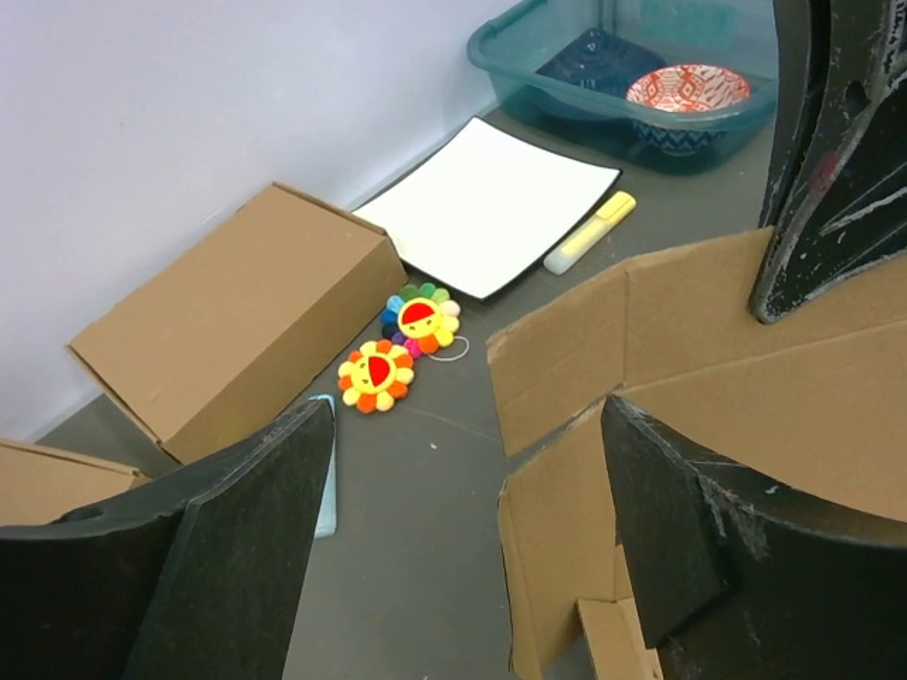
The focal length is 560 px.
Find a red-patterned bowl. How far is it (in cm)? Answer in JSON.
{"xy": [685, 88], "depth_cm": 59.1}
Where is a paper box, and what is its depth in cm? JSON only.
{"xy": [209, 350], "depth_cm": 46.4}
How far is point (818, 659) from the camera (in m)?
0.06
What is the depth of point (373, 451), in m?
0.44
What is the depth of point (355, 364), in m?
0.48
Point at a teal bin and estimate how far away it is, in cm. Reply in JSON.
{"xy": [561, 60], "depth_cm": 71.1}
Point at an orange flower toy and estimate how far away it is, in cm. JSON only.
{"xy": [376, 374], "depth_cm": 46.7}
